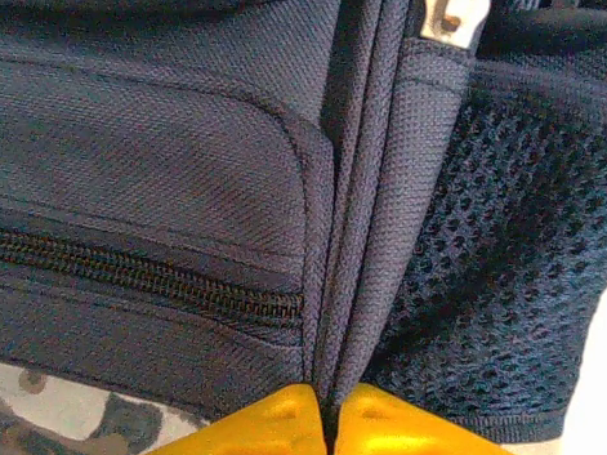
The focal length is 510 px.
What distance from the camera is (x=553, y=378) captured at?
0.308 ft

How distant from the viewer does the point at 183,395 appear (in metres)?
0.106

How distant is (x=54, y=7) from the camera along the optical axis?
3.98 inches

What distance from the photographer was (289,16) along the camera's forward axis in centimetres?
9.9

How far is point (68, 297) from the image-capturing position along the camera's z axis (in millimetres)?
111

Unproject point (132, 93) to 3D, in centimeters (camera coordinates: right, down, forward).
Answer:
(-3.4, -2.7, 10.2)

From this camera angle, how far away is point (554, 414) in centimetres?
9.5

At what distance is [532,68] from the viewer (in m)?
0.092

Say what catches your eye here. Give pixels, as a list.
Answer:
- dark mesh side pocket (510, 291)

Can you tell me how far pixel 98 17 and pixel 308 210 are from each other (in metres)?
0.059

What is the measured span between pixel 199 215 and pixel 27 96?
44 mm

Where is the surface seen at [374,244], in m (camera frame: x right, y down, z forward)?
(0.012, 0.003, 0.087)

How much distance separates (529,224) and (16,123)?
0.105 meters

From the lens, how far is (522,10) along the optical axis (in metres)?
0.091

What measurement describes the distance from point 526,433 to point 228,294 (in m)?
0.062

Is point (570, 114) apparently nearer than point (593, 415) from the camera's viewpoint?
Yes

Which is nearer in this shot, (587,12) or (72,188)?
(587,12)
